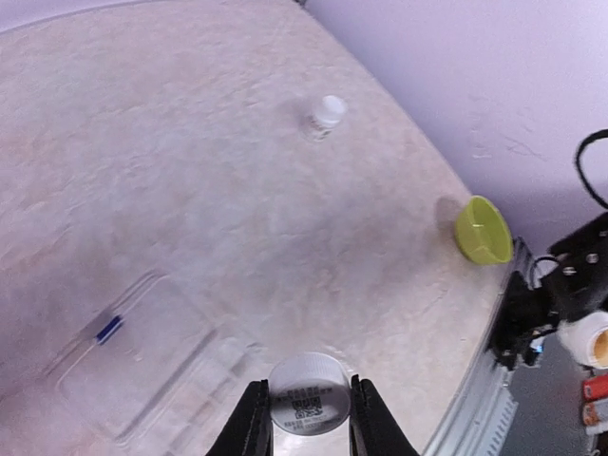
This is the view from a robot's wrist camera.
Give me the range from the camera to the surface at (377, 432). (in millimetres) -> 64 millimetres
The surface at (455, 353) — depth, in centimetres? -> 37.5 centimetres
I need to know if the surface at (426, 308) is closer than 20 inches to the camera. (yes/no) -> yes
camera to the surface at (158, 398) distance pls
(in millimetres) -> 212 millimetres
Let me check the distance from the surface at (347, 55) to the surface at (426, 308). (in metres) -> 0.484 metres
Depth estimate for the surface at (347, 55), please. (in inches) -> 23.3 inches
